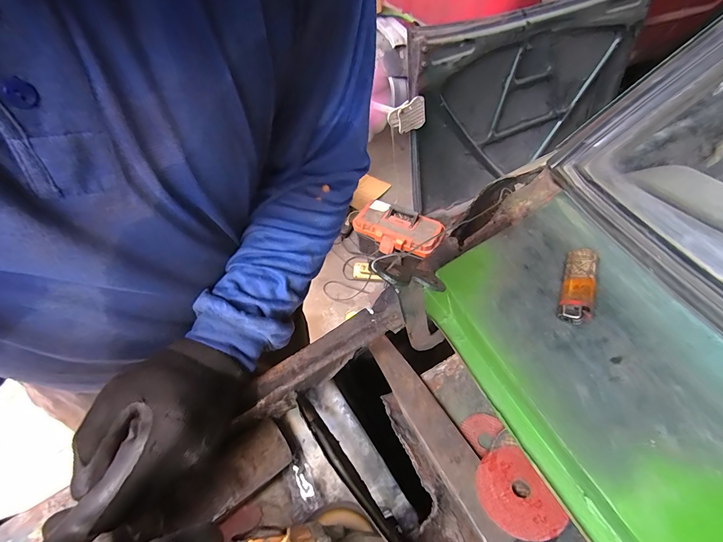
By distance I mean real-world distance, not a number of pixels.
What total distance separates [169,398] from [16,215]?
141mm

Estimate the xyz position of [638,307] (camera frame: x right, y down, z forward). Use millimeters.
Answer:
(228, 30, 286)

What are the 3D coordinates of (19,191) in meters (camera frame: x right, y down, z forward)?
(-0.178, -0.041, 0.181)

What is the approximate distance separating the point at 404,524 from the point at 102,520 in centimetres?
23.3

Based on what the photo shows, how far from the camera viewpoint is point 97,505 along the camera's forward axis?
0.689 feet

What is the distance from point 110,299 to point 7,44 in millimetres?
171

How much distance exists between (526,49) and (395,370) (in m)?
1.45

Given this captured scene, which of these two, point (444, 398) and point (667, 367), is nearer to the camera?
point (667, 367)

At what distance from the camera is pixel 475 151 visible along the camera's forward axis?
1.53 m

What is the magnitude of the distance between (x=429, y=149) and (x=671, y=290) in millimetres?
1332

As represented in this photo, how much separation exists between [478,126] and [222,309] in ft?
4.85

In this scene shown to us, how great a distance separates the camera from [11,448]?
1278 mm

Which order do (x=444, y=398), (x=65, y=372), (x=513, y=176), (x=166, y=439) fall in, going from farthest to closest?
(x=513, y=176), (x=444, y=398), (x=65, y=372), (x=166, y=439)

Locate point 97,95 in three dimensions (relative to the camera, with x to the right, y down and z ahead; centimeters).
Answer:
(-13.0, -8.7, 17.1)

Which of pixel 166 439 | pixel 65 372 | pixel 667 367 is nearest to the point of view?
pixel 166 439

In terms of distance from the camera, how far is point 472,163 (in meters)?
1.57

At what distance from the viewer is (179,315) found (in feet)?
1.01

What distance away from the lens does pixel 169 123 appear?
194mm

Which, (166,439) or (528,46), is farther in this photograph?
(528,46)

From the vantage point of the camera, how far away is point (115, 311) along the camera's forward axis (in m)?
0.27

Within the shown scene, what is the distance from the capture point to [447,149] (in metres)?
1.49

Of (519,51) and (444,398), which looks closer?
(444,398)

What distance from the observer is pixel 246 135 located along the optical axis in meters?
0.23
